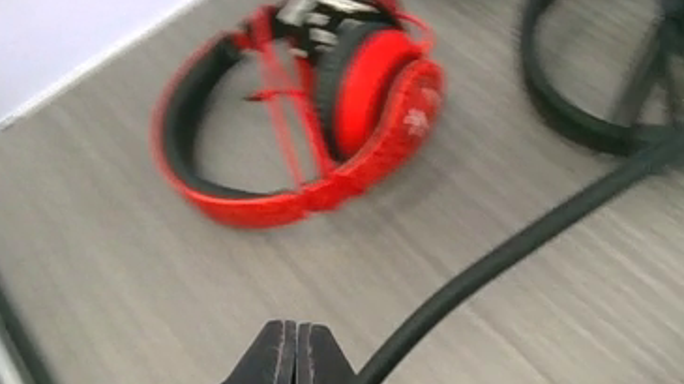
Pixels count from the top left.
Input: Along the approach vector, what's the offset from the TCP to the headphones at <366, 94> in cm? Tell me briefly.
Output: About 26 cm.
Input: how far is the headphones at <366, 94> off the gripper centerline, left or right in cm? Tell me briefly.
Output: Around 3 cm right.
